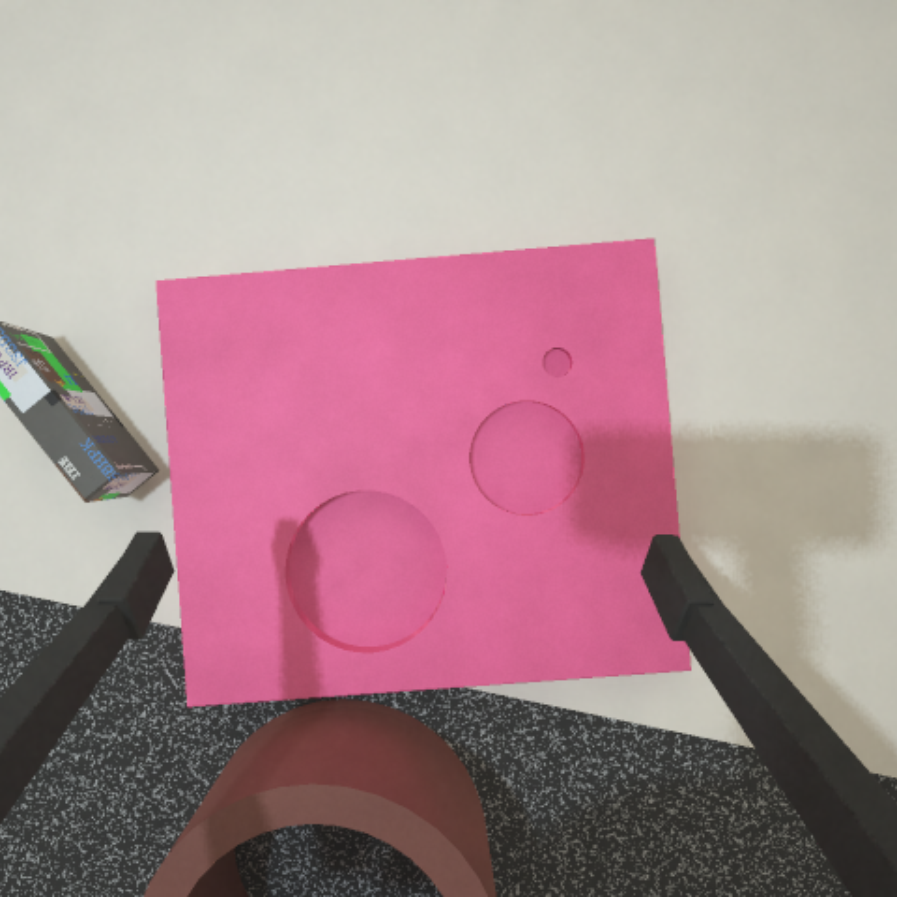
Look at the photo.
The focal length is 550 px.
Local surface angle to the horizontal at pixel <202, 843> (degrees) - 0°
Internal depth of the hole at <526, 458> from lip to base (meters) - 0.004 meters
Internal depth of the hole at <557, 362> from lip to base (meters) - 0.003 meters
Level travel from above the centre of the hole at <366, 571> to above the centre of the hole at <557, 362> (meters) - 0.091 meters
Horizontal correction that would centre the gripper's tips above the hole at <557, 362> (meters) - 0.069 meters
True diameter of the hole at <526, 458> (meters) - 0.037 meters
